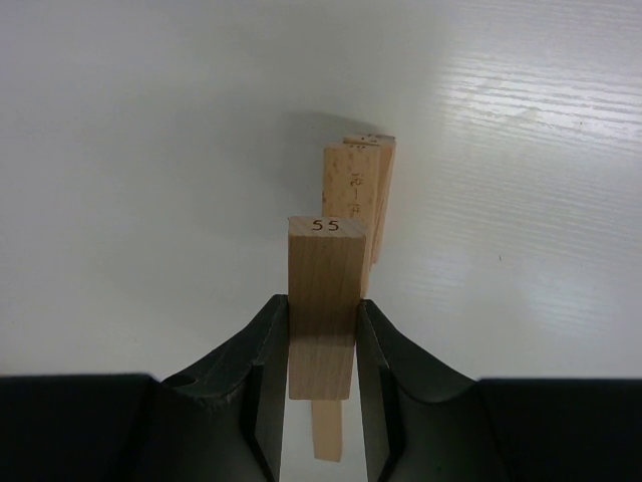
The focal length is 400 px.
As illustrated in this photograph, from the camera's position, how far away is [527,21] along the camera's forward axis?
21.4cm

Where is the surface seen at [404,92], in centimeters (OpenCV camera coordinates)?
(4.7, -9.4, 24.1)

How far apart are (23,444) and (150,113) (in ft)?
0.955

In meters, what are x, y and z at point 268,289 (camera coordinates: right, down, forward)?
(-0.048, 0.035, 0.317)

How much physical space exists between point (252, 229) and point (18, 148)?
20.2cm

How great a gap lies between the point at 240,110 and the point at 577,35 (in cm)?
20.3

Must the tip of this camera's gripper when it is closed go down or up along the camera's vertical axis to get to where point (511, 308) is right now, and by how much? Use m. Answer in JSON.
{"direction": "down", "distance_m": 0.024}

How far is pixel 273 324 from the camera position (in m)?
0.108

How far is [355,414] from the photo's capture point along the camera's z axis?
13.79 inches

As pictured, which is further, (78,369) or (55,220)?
(78,369)

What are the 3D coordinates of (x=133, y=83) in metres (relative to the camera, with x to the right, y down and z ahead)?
(-0.136, -0.113, 0.273)

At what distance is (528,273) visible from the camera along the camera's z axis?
0.884ft

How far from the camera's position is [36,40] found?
27.5 centimetres

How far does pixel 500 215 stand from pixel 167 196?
24.2cm

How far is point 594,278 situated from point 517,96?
132 millimetres

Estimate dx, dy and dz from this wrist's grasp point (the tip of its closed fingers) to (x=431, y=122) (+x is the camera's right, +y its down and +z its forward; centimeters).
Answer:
(6.7, -9.8, 9.6)

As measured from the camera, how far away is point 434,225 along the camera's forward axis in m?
0.270

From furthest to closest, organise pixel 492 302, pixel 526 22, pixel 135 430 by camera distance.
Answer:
pixel 492 302 > pixel 526 22 > pixel 135 430

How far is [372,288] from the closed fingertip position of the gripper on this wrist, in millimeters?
154

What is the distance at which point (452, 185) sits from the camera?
0.257m

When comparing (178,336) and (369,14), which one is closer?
(369,14)

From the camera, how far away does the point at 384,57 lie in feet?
0.773

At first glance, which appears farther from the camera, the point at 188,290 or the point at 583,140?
the point at 188,290

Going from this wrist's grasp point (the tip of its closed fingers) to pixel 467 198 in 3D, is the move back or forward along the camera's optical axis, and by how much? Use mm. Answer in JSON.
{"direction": "forward", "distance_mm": 109}

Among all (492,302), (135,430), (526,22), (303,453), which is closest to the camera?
(135,430)

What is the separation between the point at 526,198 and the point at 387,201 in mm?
88

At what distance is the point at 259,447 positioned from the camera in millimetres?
73
